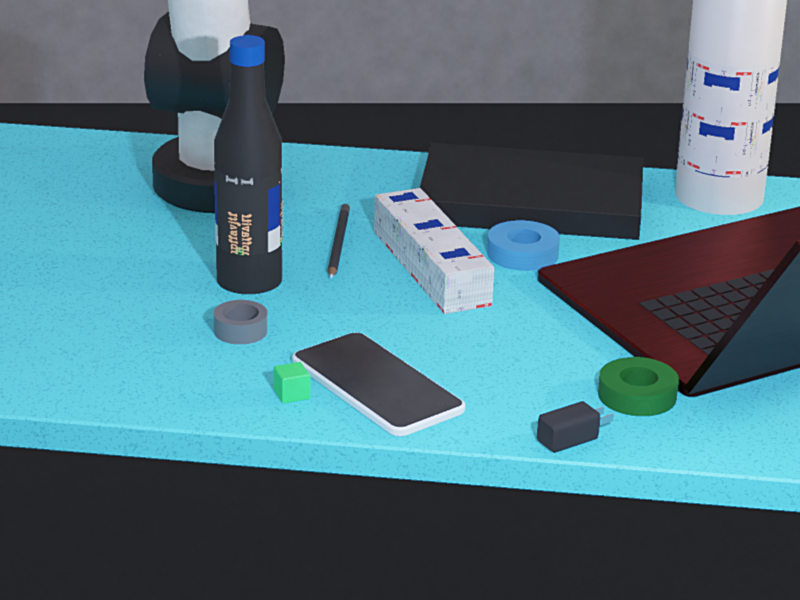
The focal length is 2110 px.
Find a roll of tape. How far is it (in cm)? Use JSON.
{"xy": [240, 322], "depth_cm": 181.7}
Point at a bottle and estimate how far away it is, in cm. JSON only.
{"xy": [248, 179], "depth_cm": 185.0}
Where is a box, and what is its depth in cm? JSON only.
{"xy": [536, 189], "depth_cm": 205.4}
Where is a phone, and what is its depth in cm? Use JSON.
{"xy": [379, 384], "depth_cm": 175.1}
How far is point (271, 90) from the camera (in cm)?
204.9
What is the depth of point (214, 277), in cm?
193.1
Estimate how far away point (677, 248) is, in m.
1.98
